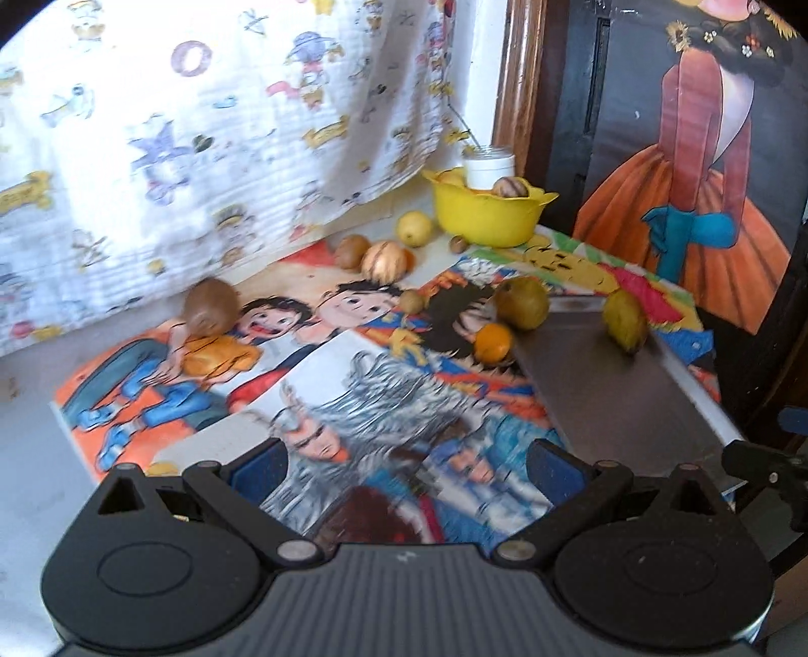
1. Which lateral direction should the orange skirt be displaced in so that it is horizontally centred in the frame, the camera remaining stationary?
Left
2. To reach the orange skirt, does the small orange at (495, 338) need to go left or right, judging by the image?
Right
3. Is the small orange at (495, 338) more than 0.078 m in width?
No
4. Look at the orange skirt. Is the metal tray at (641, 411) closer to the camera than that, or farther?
Closer
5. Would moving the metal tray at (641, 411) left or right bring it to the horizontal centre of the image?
Left
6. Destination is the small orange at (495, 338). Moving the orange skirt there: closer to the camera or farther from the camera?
Closer
